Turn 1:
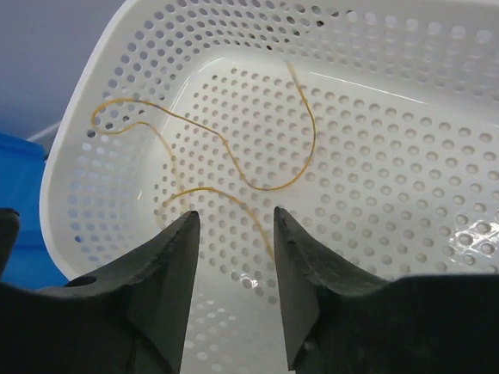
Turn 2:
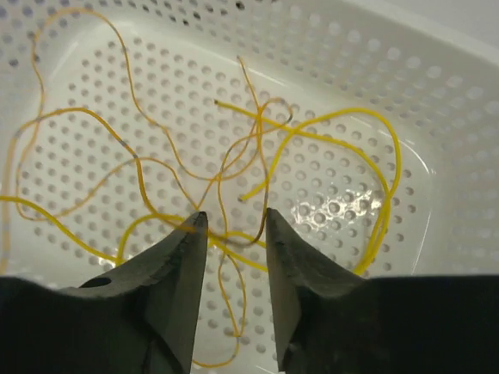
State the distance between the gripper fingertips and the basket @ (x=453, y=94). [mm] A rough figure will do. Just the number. 139
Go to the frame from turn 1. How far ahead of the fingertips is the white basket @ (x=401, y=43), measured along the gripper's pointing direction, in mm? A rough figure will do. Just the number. 109
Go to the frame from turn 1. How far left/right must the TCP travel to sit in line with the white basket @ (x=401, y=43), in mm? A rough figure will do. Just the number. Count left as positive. -98
